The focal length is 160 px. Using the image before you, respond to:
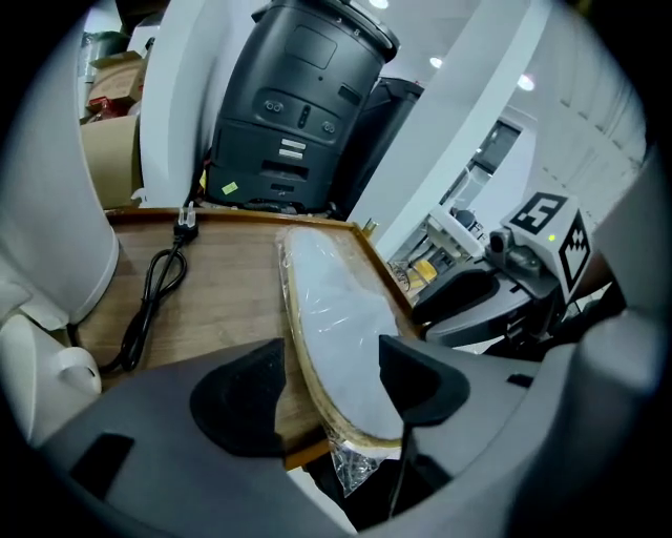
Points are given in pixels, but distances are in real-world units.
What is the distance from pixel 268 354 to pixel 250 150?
0.664 m

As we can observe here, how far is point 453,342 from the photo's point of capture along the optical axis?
4.14 inches

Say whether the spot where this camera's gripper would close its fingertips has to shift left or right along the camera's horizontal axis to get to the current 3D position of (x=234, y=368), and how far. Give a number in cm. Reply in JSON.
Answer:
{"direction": "left", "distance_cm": 4.6}

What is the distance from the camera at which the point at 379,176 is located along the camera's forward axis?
63.4 cm

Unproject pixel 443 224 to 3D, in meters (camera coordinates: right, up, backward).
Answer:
(0.489, 0.182, -0.621)

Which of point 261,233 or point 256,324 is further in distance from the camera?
point 261,233

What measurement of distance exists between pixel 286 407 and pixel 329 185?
2.820 ft

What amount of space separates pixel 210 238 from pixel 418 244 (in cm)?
147.7

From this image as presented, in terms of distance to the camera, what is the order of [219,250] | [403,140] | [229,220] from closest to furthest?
[219,250] < [229,220] < [403,140]

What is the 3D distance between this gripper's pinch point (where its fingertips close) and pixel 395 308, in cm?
16.1

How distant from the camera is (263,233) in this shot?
22.0 centimetres

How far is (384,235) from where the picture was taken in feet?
2.129

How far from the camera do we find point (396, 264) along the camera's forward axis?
129.0cm

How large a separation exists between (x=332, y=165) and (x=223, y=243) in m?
0.682

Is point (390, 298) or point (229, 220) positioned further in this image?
point (390, 298)

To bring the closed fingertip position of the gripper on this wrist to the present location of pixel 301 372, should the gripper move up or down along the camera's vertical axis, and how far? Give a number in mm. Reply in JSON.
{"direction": "down", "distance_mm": 51}

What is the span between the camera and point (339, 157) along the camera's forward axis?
668 millimetres

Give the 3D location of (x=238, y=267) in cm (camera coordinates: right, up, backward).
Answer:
(-11.6, -0.3, -17.4)

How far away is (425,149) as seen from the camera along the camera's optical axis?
452 millimetres

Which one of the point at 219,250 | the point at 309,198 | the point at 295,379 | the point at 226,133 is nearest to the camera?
the point at 295,379

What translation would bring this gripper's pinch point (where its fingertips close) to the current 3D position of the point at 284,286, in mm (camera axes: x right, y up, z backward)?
(-69, 27, -73)

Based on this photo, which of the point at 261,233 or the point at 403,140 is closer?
the point at 261,233

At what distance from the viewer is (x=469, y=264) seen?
151mm

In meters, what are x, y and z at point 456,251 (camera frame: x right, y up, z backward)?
(0.566, 0.061, -0.633)

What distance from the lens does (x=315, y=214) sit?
0.870 metres

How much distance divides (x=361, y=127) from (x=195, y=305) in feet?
3.746

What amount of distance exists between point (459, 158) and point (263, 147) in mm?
738
